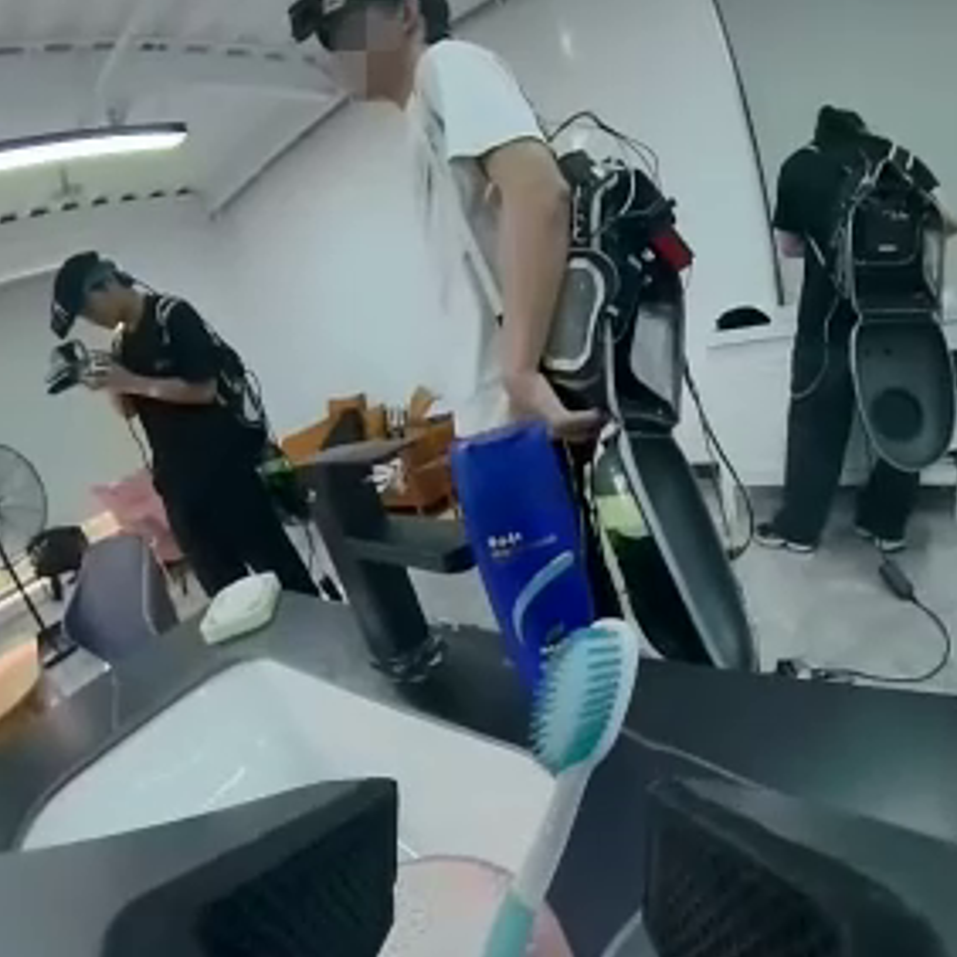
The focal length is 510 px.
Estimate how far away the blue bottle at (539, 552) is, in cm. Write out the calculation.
Real size ≈ 5.6 cm
Edges: (476, 568), (581, 542)
Size in the image = √((581 - 476)² + (568 - 542)²) = 108 px
Depth = focal length · real size / size in the image = 510 · 5.6 / 108 = 26.4 cm
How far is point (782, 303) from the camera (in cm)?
210.7
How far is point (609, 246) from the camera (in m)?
0.68
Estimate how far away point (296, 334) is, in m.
3.70
